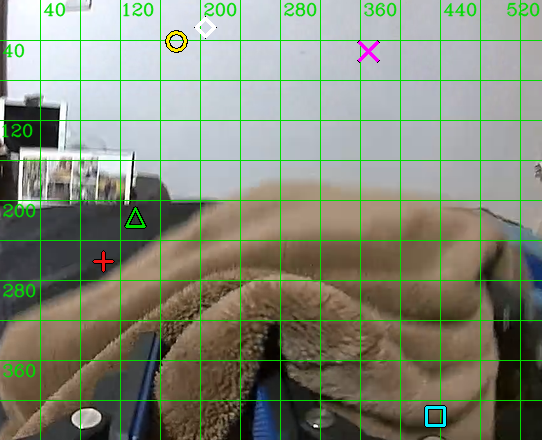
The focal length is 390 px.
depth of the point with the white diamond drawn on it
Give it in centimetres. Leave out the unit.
95.5
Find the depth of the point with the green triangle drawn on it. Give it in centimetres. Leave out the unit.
48.7
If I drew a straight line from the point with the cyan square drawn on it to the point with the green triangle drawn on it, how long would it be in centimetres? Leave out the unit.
45.1
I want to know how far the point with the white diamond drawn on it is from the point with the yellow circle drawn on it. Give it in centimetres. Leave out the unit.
8.8
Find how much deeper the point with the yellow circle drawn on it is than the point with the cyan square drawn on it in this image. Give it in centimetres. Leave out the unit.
85.9
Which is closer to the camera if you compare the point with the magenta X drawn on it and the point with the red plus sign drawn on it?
point with the red plus sign drawn on it
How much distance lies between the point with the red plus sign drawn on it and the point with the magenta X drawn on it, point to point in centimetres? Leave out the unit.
93.0
